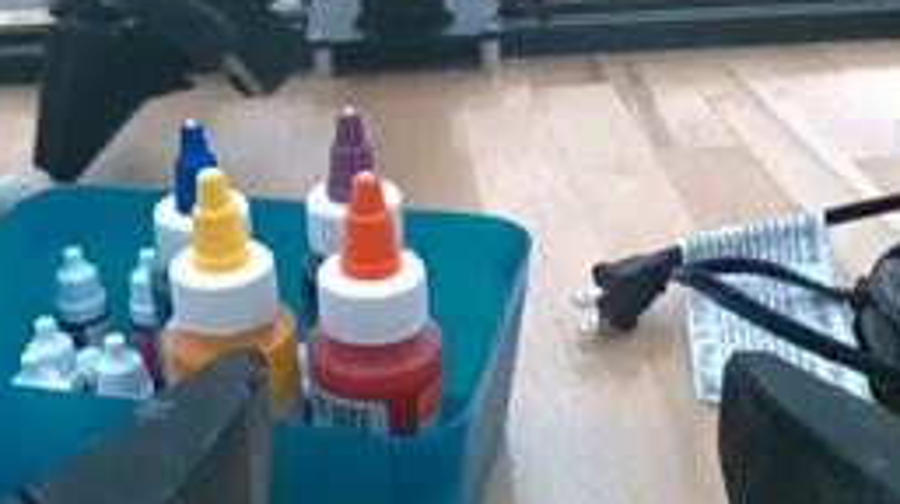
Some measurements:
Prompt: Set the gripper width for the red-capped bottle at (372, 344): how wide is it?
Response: roughly 25 millimeters

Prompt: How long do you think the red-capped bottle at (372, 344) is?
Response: roughly 61 millimeters

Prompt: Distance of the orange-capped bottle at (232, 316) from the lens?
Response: roughly 281 millimeters

